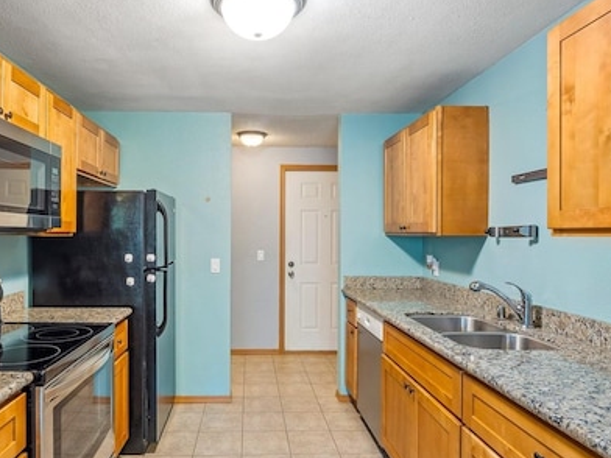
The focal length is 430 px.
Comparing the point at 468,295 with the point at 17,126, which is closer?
the point at 17,126

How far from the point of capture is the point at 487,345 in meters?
2.28

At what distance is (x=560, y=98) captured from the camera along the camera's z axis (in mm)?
1639

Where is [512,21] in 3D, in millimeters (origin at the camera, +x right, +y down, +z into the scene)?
(943, -964, 2165)

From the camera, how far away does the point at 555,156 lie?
5.44 ft

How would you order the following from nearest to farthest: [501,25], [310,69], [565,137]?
[565,137] → [501,25] → [310,69]

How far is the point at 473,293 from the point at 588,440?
6.13ft

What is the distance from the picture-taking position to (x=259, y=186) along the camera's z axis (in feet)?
16.4

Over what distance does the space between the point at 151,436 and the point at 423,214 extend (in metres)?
2.26

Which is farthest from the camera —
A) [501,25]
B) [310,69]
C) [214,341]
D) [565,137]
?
[214,341]

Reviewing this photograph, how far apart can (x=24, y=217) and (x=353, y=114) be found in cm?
270

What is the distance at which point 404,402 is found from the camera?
229 centimetres

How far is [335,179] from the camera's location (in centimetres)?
507

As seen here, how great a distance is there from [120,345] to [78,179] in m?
1.36

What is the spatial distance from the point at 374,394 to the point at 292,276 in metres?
2.34

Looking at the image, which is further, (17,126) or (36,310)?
(36,310)

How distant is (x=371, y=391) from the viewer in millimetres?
2867

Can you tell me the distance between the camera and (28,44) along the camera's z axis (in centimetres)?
218

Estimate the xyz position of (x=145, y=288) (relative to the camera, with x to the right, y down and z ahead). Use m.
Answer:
(-1.03, 0.39, 2.68)

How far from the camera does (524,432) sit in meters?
1.32

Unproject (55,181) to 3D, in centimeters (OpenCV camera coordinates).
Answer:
(-127, -24, 208)

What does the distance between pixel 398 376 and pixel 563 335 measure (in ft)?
2.60

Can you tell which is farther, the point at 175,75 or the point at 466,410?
the point at 175,75
